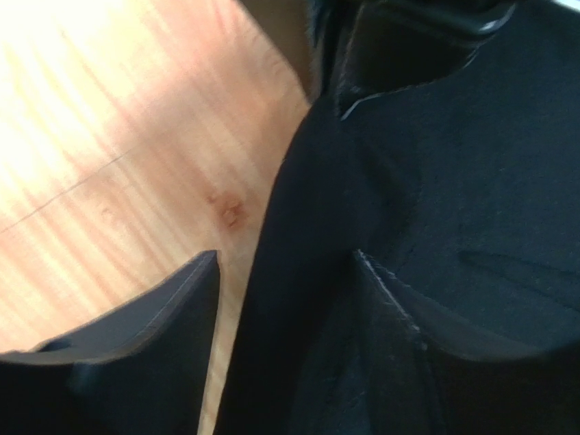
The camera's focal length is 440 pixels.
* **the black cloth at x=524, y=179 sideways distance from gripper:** right by 97 millimetres
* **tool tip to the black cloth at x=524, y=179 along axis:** 42 millimetres
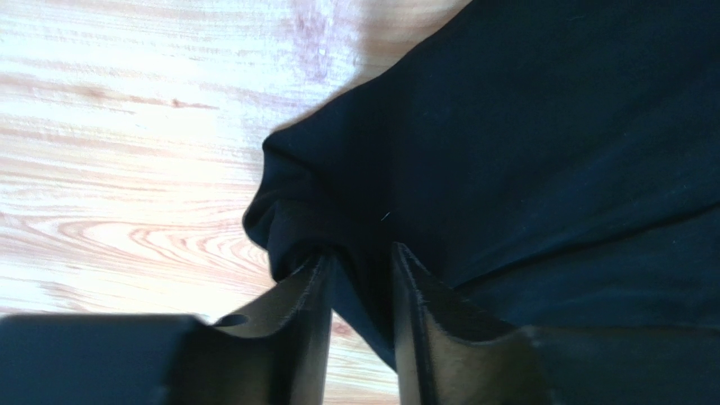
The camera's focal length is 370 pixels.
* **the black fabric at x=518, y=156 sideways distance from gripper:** right by 66 millimetres
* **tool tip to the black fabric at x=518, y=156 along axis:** 34 millimetres
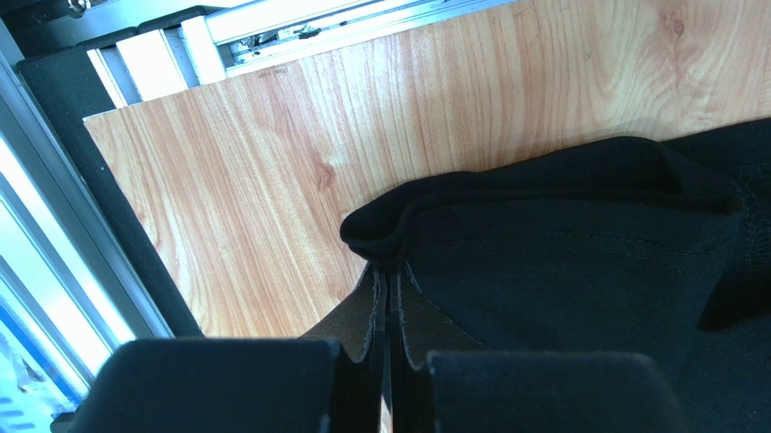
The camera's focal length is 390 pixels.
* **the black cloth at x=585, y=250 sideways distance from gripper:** right by 70 millimetres
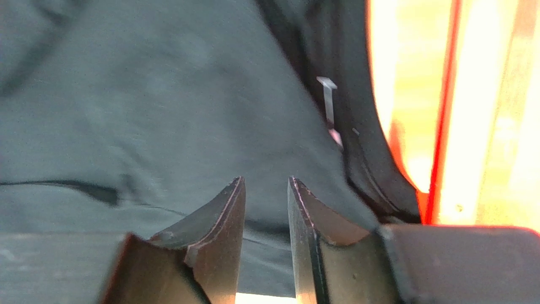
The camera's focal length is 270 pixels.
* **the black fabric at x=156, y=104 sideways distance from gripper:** left by 87 millimetres
